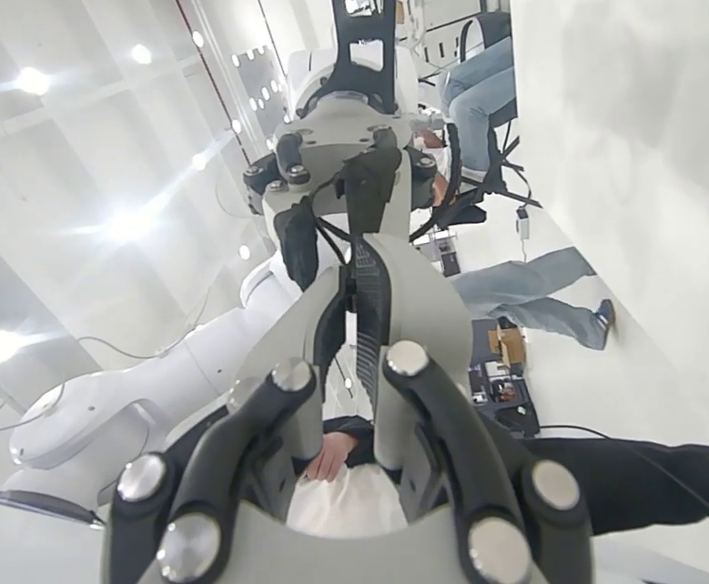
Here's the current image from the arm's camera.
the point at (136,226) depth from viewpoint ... 5.16 metres
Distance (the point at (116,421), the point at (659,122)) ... 0.56 metres
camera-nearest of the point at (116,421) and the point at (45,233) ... the point at (116,421)
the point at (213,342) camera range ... 0.52 metres
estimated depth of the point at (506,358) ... 4.53 metres
